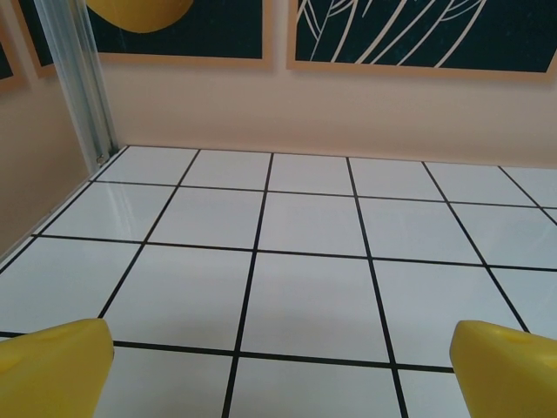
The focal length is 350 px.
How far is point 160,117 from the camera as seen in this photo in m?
0.490

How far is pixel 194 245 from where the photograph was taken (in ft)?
1.007

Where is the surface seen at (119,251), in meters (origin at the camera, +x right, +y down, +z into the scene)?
(-0.136, 0.035, 0.297)

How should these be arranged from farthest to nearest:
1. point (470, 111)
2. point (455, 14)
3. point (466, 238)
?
point (470, 111)
point (455, 14)
point (466, 238)

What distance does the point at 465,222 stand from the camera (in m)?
0.345

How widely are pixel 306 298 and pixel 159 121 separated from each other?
360 mm

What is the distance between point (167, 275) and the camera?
27.4cm

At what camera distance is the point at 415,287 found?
0.270 meters

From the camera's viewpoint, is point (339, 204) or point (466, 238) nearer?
point (466, 238)

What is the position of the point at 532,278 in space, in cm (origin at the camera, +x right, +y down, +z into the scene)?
(21.1, 5.6, 28.2)

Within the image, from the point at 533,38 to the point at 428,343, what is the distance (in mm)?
391

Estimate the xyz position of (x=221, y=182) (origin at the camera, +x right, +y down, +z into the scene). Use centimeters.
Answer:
(-6.4, -3.3, 40.0)

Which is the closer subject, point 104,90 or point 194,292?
point 194,292

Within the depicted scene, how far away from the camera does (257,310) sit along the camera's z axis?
0.249 m

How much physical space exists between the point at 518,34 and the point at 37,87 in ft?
1.841

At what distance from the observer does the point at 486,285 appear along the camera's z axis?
0.274 meters

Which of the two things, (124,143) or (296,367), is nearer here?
(296,367)

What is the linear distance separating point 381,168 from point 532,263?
0.195 m

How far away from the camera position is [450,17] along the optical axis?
39.4 cm

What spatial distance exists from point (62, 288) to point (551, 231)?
1.453ft

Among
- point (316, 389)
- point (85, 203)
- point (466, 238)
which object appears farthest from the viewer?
point (85, 203)

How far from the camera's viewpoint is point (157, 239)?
1.025 feet

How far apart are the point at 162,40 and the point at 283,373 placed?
0.415 m
